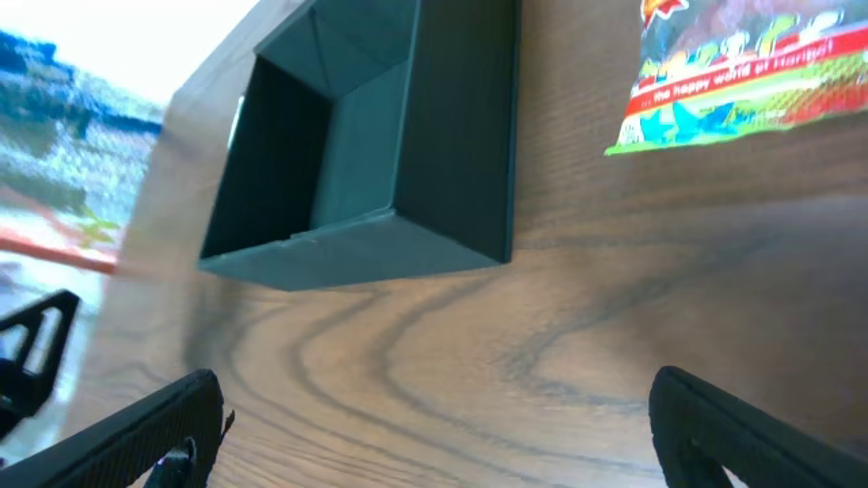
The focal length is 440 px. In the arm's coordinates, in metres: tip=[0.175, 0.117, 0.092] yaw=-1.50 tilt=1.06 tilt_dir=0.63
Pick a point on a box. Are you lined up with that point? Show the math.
Box: pixel (366, 191)
Where the gripper would land if lowered vertically: (623, 416)
Offset right in the picture ≈ -0.160 m
Offset up in the picture ≈ 0.157 m
Picture right, in the arm's axes = (cos(yaw), sin(yaw)) = (cos(-1.50), sin(-1.50)) = (0.071, -0.997)
Picture up, in the arm's axes = (-sin(yaw), cos(yaw)) = (0.997, 0.071)
Move = offset right × picture right + offset up × picture up = -0.160 × (0.071, -0.997) + 0.157 × (0.997, 0.071) = (0.145, 0.171) m
Goal = tip + move = (0.175, 0.117) + (0.145, 0.171) = (0.320, 0.288) m
Length of the move = √(0.145² + 0.171²) = 0.224 m
Lined up (within 0.02 m)? 0.224 ≥ 0.02, so no
